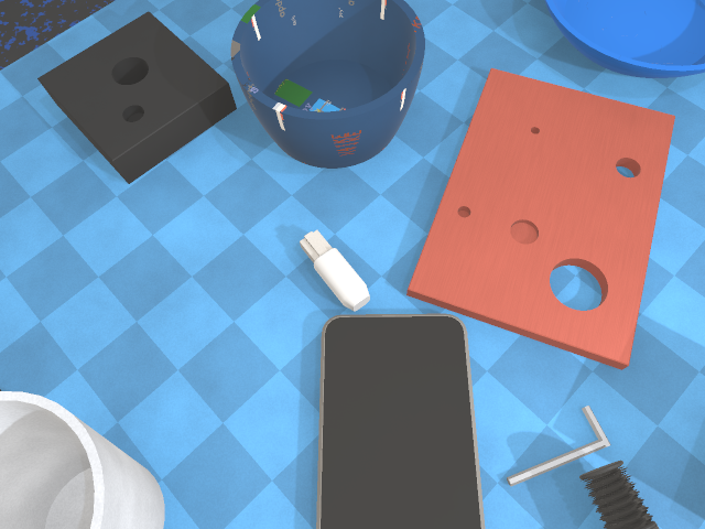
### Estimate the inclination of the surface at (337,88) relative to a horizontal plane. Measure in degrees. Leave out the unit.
0

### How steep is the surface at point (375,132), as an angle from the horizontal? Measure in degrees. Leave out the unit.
81

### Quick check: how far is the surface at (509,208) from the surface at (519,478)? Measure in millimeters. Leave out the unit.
136

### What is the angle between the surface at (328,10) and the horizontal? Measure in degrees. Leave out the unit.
82

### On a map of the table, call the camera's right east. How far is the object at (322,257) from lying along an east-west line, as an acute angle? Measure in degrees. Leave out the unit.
53

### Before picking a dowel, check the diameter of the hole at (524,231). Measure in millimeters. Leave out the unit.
15

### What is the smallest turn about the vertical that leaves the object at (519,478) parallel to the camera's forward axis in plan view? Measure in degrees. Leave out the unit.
73

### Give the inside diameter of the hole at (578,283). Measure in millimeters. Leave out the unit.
29

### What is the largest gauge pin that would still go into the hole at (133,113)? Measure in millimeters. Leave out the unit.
12

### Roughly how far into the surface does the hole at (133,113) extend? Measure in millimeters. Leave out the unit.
7

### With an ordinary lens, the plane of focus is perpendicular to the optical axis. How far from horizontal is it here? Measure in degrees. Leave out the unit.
25

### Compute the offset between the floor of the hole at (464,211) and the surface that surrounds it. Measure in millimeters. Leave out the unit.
4

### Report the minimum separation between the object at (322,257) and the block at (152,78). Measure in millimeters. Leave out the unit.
102

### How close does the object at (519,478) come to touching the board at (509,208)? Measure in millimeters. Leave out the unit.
23

